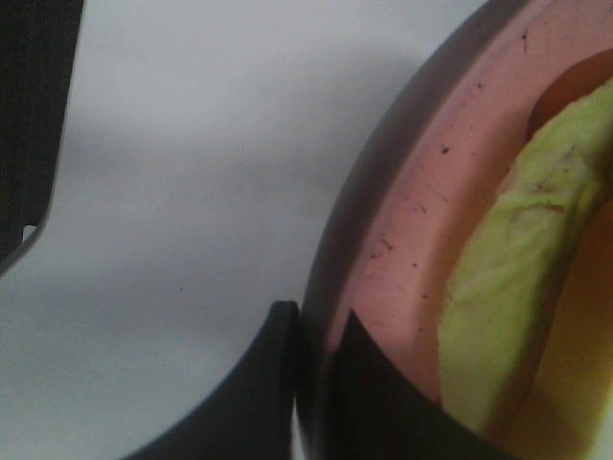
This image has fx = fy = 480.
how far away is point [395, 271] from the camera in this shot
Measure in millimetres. It's roughly 115 millimetres from the lens.
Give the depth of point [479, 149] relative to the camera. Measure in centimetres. Estimated at 11.3 centimetres.
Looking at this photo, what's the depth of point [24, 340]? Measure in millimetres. The depth is 244 millimetres.
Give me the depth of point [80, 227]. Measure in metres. Roughly 0.237 metres.
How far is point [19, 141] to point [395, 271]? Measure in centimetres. It's about 18.5 centimetres.
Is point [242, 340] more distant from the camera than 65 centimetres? Nope.
